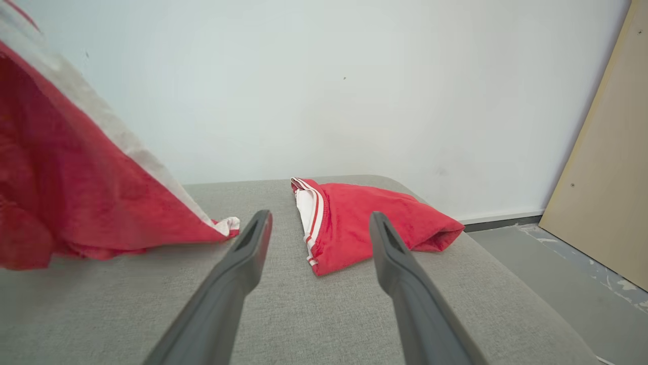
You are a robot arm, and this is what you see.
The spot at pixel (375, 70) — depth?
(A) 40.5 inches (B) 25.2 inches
B
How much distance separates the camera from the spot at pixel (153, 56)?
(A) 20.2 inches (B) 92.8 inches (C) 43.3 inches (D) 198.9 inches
A
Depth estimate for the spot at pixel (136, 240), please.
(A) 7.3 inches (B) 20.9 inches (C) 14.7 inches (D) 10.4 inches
D
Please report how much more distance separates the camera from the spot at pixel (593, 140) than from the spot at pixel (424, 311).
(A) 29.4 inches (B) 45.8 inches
A
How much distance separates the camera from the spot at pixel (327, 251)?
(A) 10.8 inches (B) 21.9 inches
A
